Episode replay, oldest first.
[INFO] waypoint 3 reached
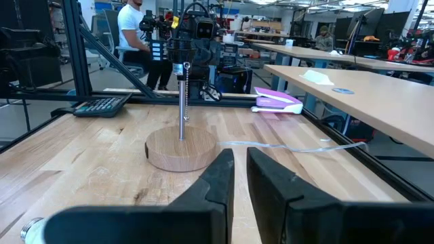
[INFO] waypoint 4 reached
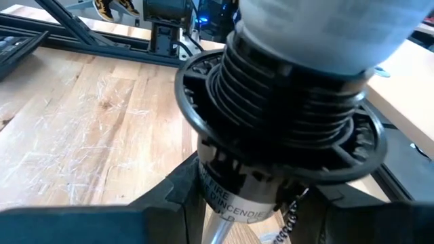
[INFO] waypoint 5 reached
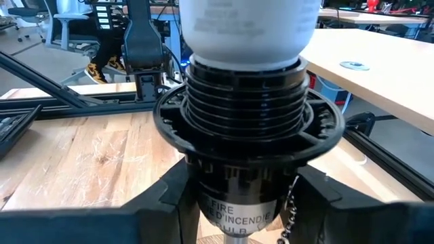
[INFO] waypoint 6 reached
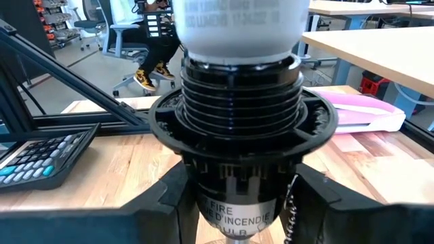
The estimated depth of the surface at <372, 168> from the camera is 12.6 in.
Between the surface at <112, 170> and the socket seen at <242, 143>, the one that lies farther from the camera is the surface at <112, 170>.
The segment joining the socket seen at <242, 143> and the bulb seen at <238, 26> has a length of 1.2 in.
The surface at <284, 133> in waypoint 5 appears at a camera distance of 2.6 in.
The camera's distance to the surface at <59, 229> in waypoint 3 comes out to 1.4 in.
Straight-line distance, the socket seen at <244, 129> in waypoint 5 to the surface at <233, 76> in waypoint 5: 0.6 in.
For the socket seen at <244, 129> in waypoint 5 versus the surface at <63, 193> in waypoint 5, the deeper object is the surface at <63, 193> in waypoint 5.
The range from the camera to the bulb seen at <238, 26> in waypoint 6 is 2.2 in.
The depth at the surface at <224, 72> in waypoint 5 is 2.5 in.
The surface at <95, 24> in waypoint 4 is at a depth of 18.6 in.
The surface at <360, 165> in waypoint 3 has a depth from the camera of 17.1 in.
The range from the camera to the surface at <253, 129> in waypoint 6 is 2.6 in.
